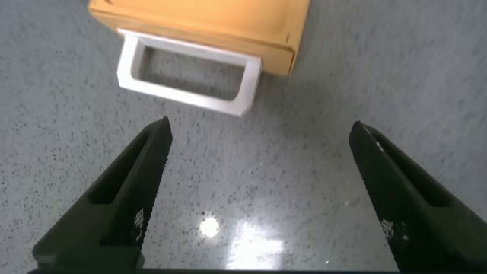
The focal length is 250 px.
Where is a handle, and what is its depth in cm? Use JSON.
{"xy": [138, 40], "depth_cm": 25.4}
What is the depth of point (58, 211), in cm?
30.4
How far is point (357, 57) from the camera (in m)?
0.270
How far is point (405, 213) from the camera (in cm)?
8.1
